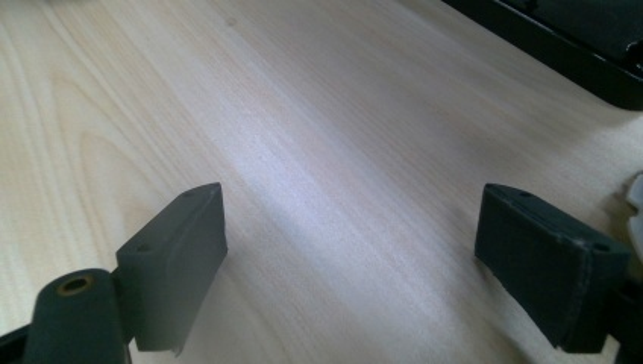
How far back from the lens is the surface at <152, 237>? 2.4 in
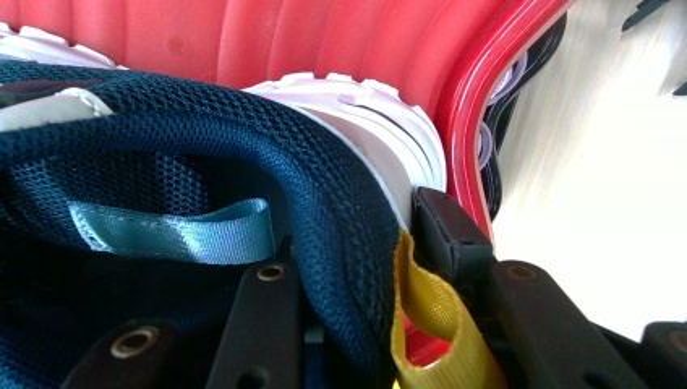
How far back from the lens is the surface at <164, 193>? 3.5 in
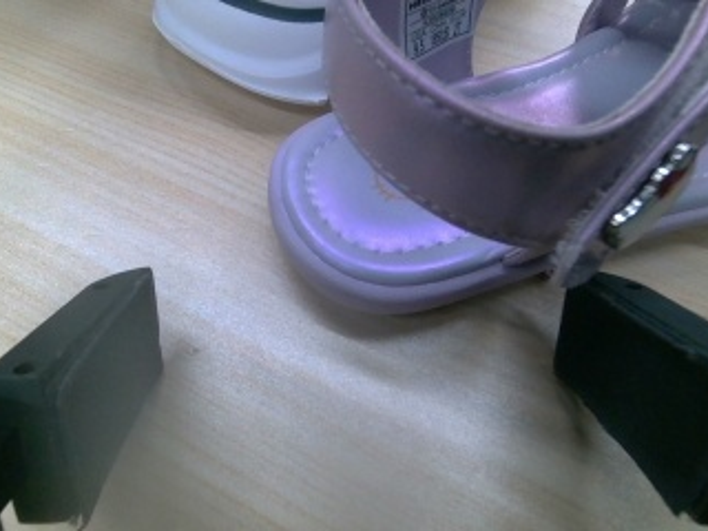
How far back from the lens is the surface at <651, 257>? 4.6 in
